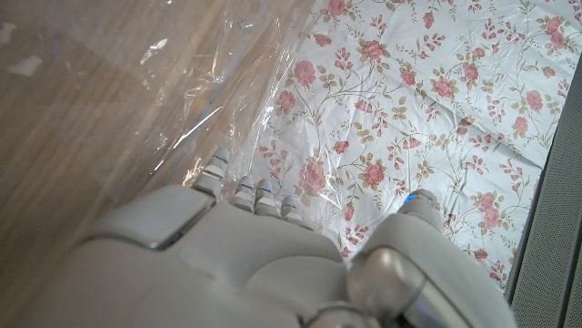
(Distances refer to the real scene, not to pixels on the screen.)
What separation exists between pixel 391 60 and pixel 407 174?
31.5cm

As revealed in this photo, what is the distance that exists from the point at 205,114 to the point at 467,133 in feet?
2.465

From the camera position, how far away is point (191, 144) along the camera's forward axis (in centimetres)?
24.3

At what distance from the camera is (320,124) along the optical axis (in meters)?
0.578

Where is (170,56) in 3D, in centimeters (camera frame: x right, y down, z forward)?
(-9.5, -8.1, 15.4)

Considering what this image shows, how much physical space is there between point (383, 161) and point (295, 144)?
0.265 meters

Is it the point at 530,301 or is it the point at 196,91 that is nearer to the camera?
the point at 196,91

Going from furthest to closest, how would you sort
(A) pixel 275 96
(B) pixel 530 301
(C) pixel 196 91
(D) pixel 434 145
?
(B) pixel 530 301 > (D) pixel 434 145 > (A) pixel 275 96 > (C) pixel 196 91

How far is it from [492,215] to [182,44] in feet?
2.812

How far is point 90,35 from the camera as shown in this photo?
100mm

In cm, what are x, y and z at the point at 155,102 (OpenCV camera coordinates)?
(-11.0, -5.0, 16.0)

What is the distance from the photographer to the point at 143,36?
4.99 inches

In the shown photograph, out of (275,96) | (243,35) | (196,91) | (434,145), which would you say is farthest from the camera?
(434,145)

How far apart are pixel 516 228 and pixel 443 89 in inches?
17.95

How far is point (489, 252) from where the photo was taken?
1.997ft

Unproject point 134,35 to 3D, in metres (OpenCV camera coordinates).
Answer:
(-0.096, -0.075, 0.121)

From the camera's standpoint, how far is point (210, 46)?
0.197m

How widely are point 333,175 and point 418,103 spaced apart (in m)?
0.333

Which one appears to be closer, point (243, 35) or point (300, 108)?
point (243, 35)

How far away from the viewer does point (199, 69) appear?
0.196 metres

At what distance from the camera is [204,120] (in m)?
0.248

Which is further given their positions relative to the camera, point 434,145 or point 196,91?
point 434,145

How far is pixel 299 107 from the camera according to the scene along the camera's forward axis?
567 mm
